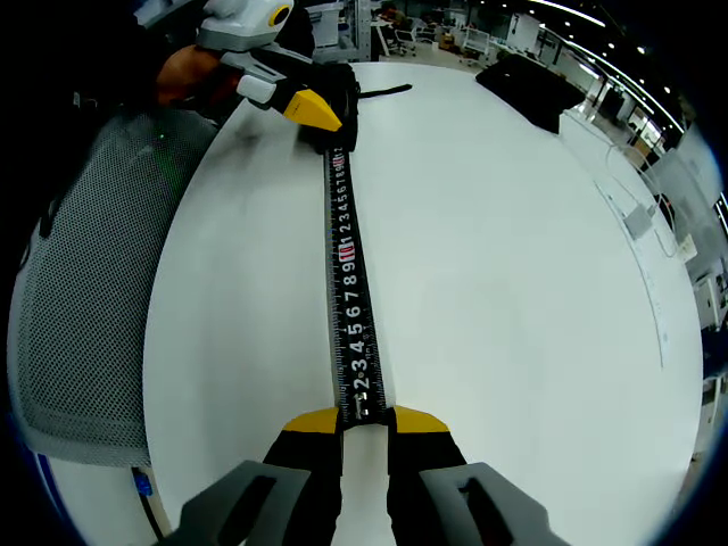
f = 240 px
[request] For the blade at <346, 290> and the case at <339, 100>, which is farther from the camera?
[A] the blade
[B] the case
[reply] [B]
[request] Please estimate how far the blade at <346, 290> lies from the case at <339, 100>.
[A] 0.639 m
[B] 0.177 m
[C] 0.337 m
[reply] [B]
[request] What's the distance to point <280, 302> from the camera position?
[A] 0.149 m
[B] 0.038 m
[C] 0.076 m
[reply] [A]
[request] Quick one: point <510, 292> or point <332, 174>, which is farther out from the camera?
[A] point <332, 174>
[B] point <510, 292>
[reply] [A]
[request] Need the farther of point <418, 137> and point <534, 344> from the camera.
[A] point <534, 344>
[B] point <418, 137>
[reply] [B]
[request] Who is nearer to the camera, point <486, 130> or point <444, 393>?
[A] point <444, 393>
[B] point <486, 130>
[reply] [A]
